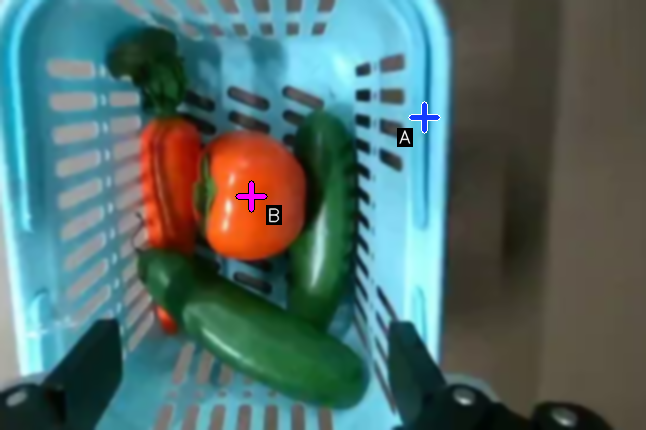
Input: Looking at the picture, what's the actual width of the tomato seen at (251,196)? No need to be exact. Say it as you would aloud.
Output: Seven centimetres
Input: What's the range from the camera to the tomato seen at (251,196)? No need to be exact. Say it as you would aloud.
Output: Twenty-seven centimetres
